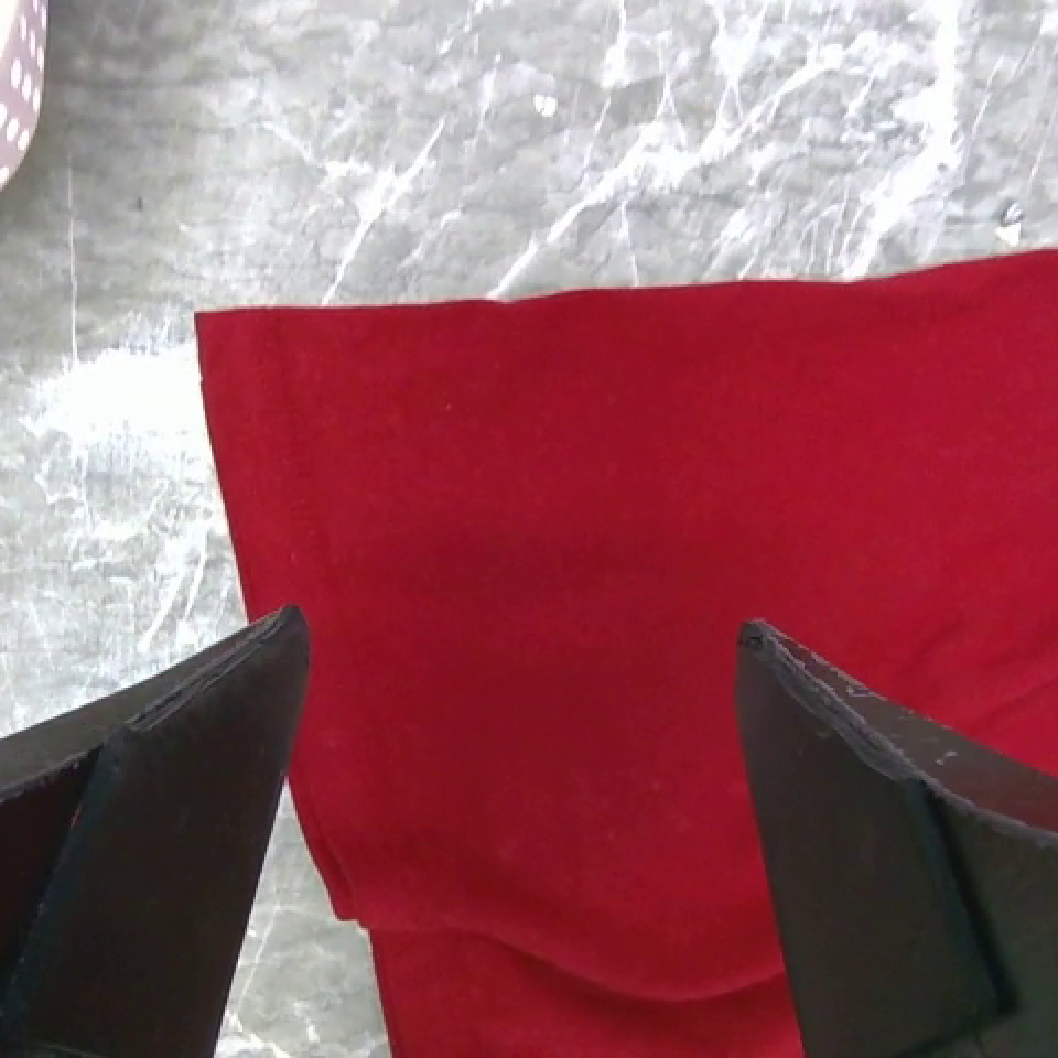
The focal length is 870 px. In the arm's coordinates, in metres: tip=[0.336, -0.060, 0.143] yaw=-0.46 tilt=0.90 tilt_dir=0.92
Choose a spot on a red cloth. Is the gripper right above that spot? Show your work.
Red cloth: pixel (975, 474)
Where the gripper would land: (440, 587)
Error right in the image: about 0.192 m
Error up in the image: about 0.040 m
Image right, in the arm's axes = (cos(yaw), sin(yaw)) = (cos(-0.46), sin(-0.46)) = (0.896, -0.444)
Image up, in the arm's axes = (-sin(yaw), cos(yaw)) = (0.444, 0.896)
Move = error right * image right + error up * image up = 0.192 * (0.896, -0.444) + 0.040 * (0.444, 0.896) = (0.190, -0.049) m
Target = tip + move = (0.336, -0.060) + (0.190, -0.049) = (0.526, -0.109) m
Length of the move = sqrt(0.190^2 + (-0.049)^2) = 0.196 m
Lined up (within 0.02 m)? 0.196 >= 0.02, so no
